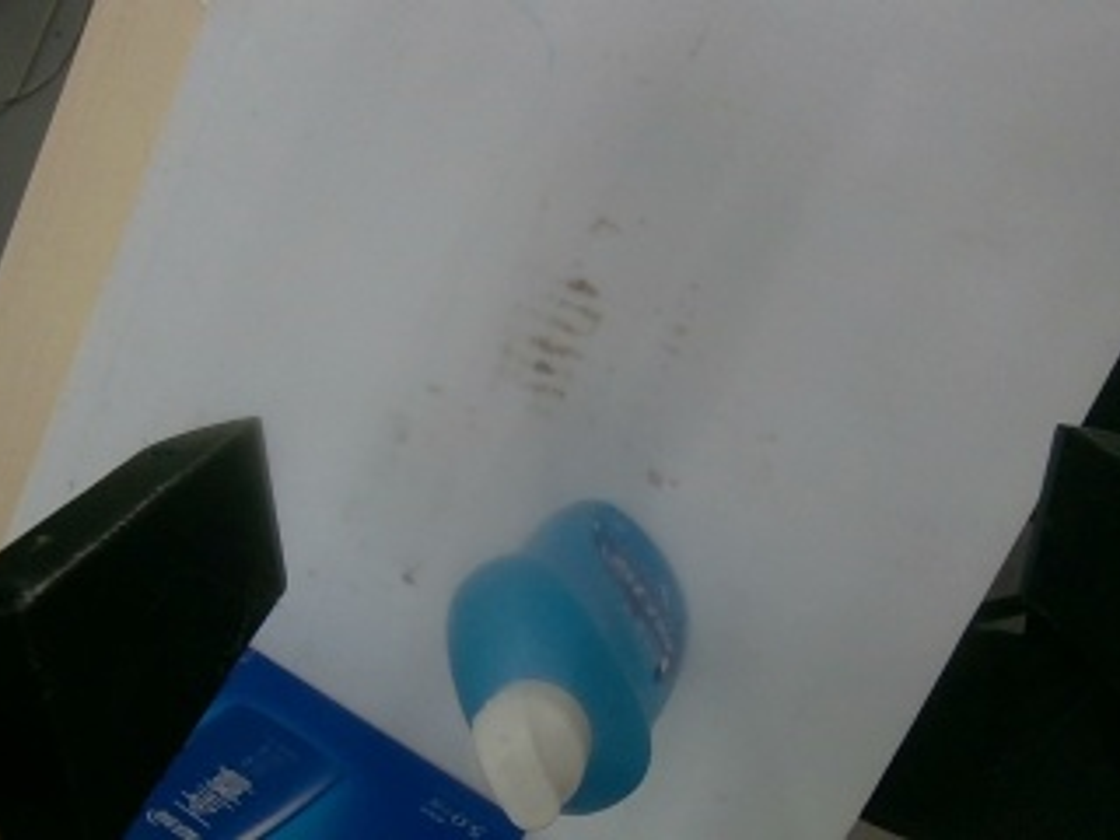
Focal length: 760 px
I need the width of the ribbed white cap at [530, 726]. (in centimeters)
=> 2.9 cm.
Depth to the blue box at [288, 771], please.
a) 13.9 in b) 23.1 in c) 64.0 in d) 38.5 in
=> a
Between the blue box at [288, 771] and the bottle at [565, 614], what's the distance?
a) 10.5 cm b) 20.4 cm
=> b
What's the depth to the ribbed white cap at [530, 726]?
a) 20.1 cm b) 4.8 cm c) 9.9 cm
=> a
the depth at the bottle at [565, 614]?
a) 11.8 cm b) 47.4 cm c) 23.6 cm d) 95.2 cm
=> c
